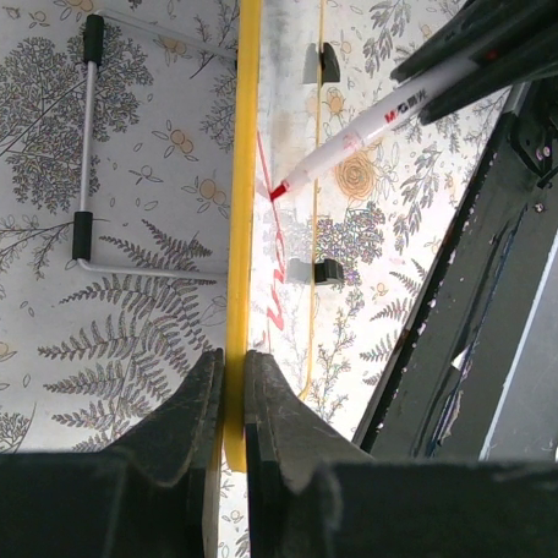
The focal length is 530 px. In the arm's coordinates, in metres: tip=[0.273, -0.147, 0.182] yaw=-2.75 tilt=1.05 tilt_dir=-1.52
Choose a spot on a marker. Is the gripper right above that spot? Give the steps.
Marker: pixel (399, 107)
Spot straight below the gripper: (92, 355)
Offset right in the image ≈ 0.050 m
Offset up in the image ≈ 0.081 m
Image right, in the arm's axes = (cos(yaw), sin(yaw)) = (cos(-2.75), sin(-2.75)) = (-0.924, -0.382)
Image up, in the arm's axes = (-sin(yaw), cos(yaw)) = (0.382, -0.924)
Move = offset right × image right + offset up × image up = 0.050 × (-0.924, -0.382) + 0.081 × (0.382, -0.924) = (-0.015, -0.094) m
Goal = tip + move = (0.273, -0.147) + (-0.015, -0.094) = (0.258, -0.241) m
Distance to move = √((-0.015)² + (-0.094)²) = 0.095 m
Lined up (within 0.02 m)? 0.095 ≥ 0.02, so no
